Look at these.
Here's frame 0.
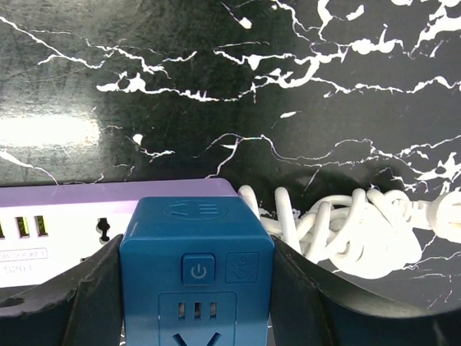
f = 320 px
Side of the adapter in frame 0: left.
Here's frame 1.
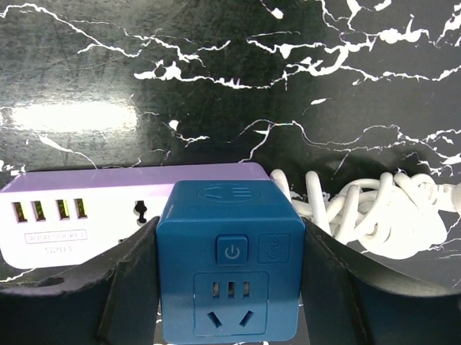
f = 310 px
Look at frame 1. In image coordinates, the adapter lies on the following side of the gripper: left.
